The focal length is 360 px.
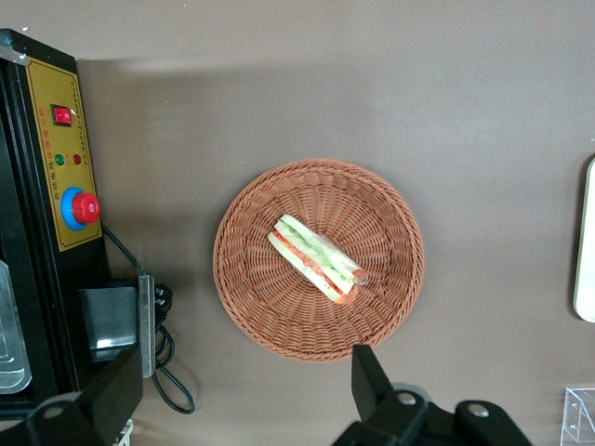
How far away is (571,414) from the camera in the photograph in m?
0.601

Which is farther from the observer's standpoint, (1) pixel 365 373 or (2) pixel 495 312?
(2) pixel 495 312

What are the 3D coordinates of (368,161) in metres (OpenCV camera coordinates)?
(0.100, -0.097, 0.527)

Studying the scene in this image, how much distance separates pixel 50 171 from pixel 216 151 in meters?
0.207

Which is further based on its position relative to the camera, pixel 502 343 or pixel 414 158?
pixel 502 343

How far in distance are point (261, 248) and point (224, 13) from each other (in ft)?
1.091

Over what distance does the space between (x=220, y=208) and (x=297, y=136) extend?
0.158 m

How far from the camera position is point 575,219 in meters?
0.538

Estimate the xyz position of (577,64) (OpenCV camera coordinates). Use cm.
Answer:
(38.3, -22.5, 49.6)

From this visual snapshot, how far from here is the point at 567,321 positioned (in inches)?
22.43

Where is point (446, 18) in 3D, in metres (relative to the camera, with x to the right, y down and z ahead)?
(0.200, -0.286, 0.488)

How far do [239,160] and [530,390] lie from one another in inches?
23.71

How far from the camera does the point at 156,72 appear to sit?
0.509 metres

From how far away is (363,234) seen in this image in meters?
0.531

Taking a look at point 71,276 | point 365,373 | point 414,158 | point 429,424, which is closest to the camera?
point 429,424

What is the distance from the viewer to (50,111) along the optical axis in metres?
0.437

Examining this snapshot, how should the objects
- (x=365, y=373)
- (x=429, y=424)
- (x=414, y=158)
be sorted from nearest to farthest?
(x=429, y=424)
(x=365, y=373)
(x=414, y=158)

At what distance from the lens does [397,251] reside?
0.524 m

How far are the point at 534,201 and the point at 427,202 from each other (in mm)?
159

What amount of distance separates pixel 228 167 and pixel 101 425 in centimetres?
45.0

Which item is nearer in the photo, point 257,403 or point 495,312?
point 495,312

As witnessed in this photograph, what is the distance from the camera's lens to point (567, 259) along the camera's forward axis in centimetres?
55.0

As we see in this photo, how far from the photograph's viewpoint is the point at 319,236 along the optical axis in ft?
1.606
